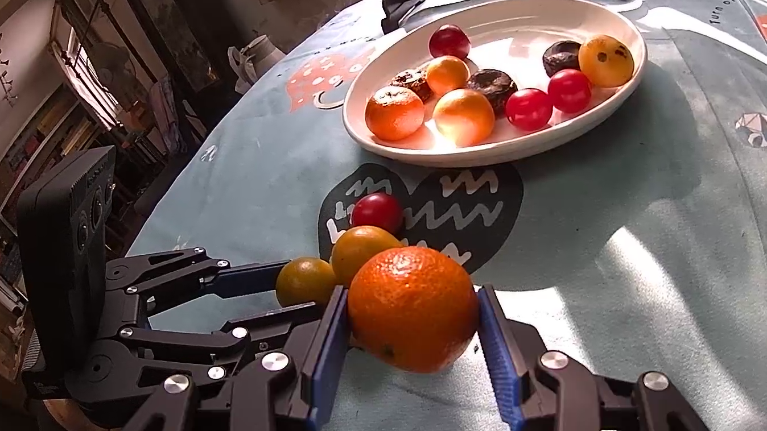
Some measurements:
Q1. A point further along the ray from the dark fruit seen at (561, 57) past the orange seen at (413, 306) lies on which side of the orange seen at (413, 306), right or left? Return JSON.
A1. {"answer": "left"}

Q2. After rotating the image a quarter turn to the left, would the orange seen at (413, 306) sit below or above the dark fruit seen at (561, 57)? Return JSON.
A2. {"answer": "below"}

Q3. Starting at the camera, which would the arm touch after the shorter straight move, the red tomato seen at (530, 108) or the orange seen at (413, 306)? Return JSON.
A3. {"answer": "the orange"}

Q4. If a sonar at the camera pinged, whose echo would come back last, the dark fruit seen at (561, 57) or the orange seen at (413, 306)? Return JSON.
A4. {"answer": "the dark fruit"}

